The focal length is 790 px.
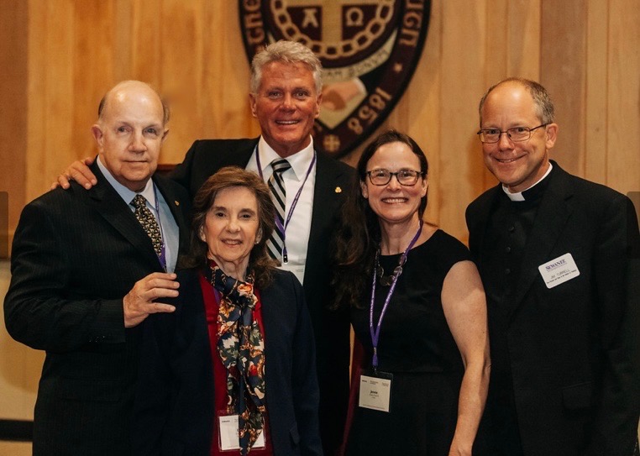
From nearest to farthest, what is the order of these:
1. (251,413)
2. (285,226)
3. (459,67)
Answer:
(251,413) < (285,226) < (459,67)

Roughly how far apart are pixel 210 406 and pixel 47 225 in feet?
2.39

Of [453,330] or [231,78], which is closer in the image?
[453,330]

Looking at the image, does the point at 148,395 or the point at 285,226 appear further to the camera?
the point at 285,226

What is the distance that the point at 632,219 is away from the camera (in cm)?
250

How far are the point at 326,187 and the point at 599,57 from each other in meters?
1.55

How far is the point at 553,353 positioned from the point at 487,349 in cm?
20

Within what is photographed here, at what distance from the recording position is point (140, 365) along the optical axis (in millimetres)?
2305

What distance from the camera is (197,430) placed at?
2.23 metres

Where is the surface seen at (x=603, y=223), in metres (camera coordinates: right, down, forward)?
(0.87, -0.01, 2.45)

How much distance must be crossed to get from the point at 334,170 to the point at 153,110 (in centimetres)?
83

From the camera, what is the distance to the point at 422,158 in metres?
2.61

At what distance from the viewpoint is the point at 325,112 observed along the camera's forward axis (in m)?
3.92

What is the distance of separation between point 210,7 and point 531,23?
1.59 metres

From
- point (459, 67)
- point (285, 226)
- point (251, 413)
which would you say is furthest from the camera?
point (459, 67)

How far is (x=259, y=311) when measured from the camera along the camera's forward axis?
2.38 m

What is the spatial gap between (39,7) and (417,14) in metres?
2.02

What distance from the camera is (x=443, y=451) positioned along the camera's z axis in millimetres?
2441

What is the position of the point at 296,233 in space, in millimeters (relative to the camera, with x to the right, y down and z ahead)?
(-87, 22, 2973)

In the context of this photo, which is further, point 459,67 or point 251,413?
point 459,67

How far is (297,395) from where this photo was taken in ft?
8.02

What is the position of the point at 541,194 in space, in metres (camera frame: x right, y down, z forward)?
(0.72, -0.11, 2.59)

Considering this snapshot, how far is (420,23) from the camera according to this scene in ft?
12.5
